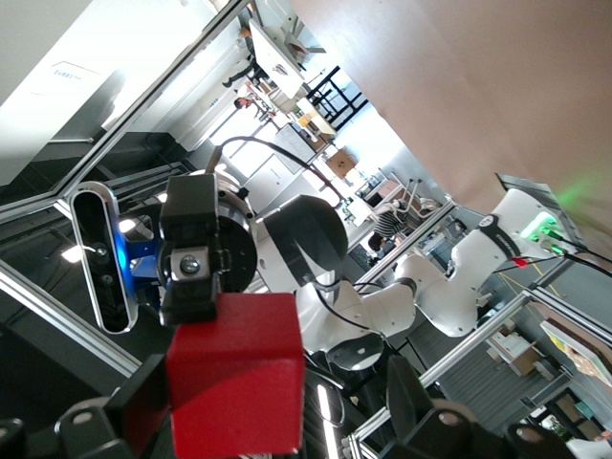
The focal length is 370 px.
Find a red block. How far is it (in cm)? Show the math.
Pixel: (234, 367)
Endpoints: (168, 378), (303, 370)
Span in pixels = √((303 - 168)² + (378 - 370)²) = 135 px
Actual span ≈ 4.6 cm
Distance from the camera = focal length × actual span / span in pixels = 370 × 4.6 / 135 = 12.6 cm
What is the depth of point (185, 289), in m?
0.152
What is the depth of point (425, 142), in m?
1.288
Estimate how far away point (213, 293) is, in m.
0.151
